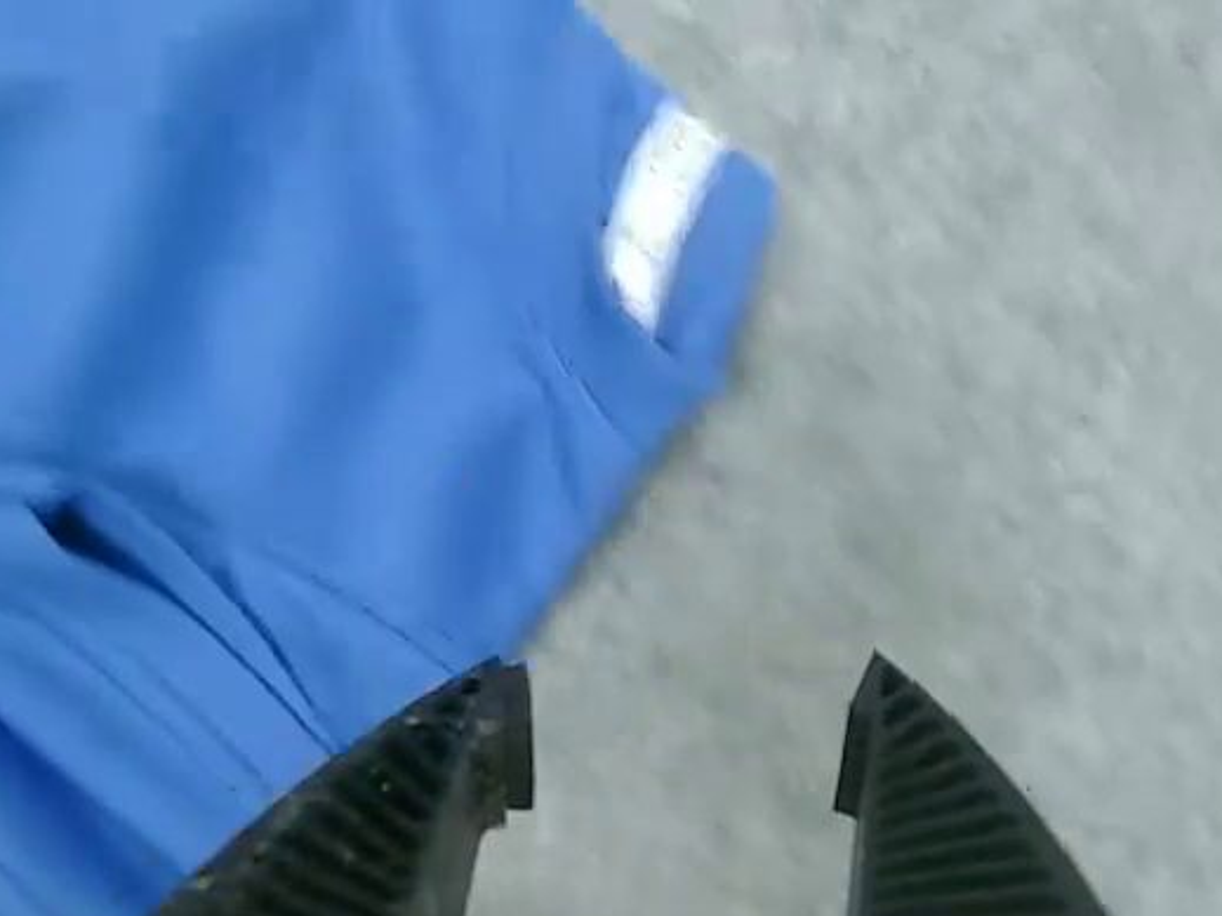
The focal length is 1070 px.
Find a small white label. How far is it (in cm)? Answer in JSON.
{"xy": [658, 213], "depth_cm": 23.8}
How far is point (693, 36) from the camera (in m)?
0.243
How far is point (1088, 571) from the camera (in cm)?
28.9
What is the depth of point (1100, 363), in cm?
28.8
